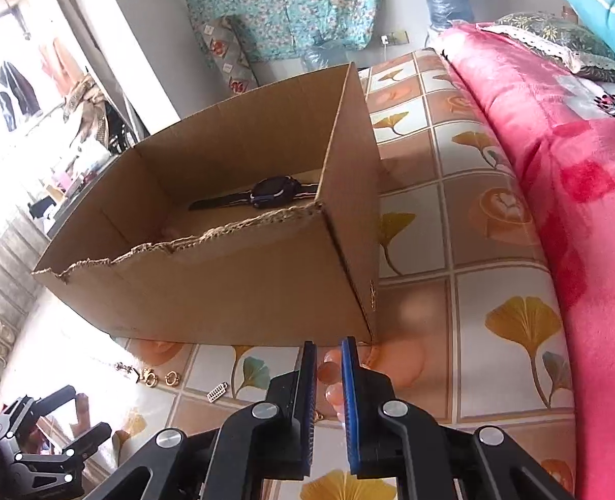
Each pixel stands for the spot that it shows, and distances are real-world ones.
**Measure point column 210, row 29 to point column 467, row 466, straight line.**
Approximately 2081 mm.

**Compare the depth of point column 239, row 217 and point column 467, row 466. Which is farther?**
Point column 239, row 217.

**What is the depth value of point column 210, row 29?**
Approximately 1472 mm.

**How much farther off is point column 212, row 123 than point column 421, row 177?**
Approximately 49 mm.

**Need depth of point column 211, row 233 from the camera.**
Approximately 130 mm.

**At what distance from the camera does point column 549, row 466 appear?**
Approximately 88 mm.

